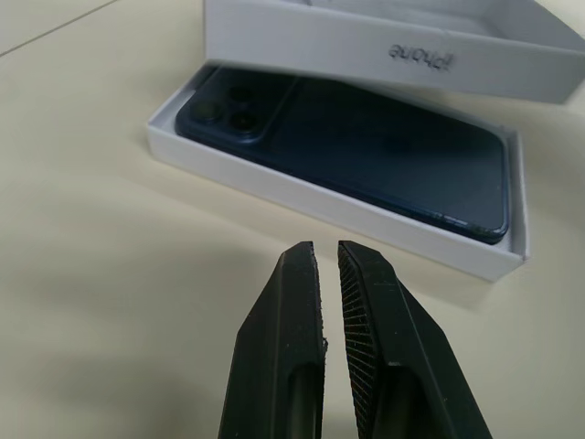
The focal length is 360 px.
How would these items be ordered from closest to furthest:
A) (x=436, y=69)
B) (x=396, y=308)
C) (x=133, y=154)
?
(x=396, y=308) < (x=436, y=69) < (x=133, y=154)

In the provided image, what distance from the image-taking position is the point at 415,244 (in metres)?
0.160

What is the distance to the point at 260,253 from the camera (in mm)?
153

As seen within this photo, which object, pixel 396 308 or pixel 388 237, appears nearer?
pixel 396 308

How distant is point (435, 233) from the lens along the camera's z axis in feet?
0.501

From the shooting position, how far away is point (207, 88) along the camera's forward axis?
184 millimetres

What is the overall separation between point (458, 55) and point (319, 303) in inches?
4.46

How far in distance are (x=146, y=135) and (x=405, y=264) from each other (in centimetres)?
14.2

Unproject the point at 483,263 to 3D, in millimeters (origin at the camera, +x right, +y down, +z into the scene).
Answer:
(84, 19, 157)

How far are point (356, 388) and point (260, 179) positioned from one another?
0.107 meters

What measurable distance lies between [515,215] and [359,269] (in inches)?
5.56

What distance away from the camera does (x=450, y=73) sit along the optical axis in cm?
13.7

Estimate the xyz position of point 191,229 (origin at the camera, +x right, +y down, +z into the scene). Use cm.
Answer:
(-4.4, 0.3, 15.6)

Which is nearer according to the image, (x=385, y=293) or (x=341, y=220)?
(x=385, y=293)

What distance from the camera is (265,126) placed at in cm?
17.3

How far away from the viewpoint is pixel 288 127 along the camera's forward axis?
0.583 ft

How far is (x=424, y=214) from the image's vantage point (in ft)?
0.524

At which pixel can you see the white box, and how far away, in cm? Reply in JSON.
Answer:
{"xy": [228, 174], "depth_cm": 16.7}
